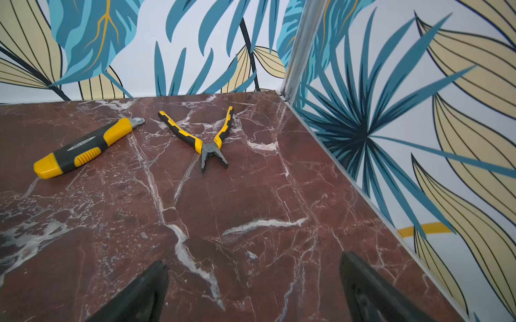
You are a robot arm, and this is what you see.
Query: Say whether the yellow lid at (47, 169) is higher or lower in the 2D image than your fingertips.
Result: Higher
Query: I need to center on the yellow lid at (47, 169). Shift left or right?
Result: Left
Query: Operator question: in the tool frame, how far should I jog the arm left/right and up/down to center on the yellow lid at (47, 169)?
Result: Left 0.268 meters, then down 0.028 meters
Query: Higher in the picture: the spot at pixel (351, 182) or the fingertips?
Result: The spot at pixel (351, 182)
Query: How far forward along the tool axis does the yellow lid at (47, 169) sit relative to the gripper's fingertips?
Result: Roughly 0.138 meters
